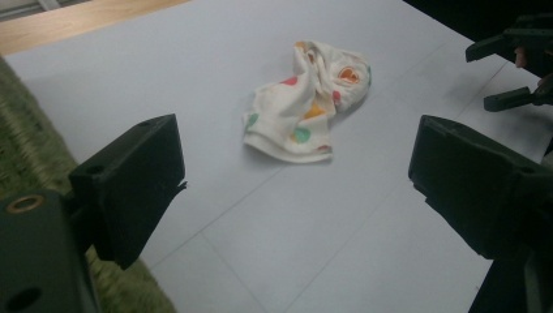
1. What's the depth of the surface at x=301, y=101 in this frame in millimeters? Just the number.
298
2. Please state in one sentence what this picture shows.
The picture shows a crumpled white cloth with colourful spots lying on a pale surface, with dark gripper jaws open on either side of the view.
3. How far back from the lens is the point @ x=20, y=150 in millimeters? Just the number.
130
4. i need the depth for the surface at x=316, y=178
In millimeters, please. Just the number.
285
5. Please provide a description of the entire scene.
A crumpled white cloth with red, orange and green spots rests on a pale surface marked with thin lines. Two dark gripper jaws extend into view from the left and right, and another dark gripper-like device is partly visible at the upper right. A green textured object lies along the left edge, and a strip of light wood colour appears at the upper left.
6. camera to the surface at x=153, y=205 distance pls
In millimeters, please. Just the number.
84
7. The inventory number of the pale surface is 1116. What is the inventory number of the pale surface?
The inventory number of the pale surface is 1116.
